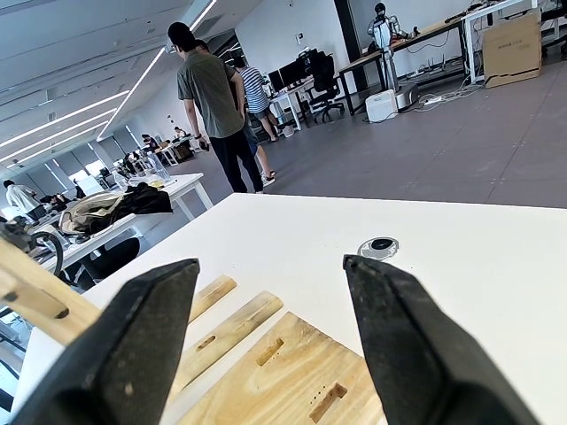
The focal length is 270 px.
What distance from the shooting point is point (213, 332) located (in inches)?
14.53

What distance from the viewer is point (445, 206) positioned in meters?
0.400

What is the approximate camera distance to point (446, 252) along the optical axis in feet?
1.098

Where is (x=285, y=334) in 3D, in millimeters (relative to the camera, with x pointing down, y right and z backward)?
(107, 8, -294)

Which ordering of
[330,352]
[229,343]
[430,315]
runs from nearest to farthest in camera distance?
1. [430,315]
2. [330,352]
3. [229,343]

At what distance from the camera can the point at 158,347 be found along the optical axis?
0.225 feet

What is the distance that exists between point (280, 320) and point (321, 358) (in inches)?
3.33

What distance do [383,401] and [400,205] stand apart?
1.398 ft

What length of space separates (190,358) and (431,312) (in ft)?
1.157

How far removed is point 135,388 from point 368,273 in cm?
6.6

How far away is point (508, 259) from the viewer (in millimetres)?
292

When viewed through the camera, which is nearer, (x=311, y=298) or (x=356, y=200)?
(x=311, y=298)

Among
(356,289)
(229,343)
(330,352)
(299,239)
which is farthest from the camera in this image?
(299,239)

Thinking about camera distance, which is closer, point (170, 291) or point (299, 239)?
point (170, 291)

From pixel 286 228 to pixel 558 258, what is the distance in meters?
0.402

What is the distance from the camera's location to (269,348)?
28.6cm

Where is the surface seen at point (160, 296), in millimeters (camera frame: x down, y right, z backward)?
(16, -32, -73)

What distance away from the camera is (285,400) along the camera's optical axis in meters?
0.226

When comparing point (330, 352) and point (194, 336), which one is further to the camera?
point (194, 336)

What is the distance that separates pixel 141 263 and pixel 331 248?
589 mm

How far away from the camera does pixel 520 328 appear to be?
236mm

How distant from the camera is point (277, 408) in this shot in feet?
0.732

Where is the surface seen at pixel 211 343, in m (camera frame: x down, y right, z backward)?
(0.140, -0.087, -0.351)
